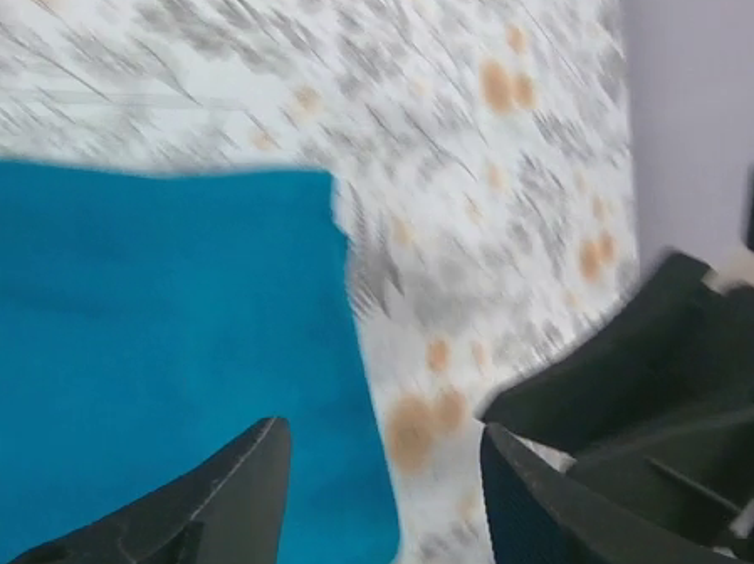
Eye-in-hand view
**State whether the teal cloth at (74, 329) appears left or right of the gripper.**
left

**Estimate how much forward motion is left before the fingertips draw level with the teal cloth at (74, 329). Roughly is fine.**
0.08 m

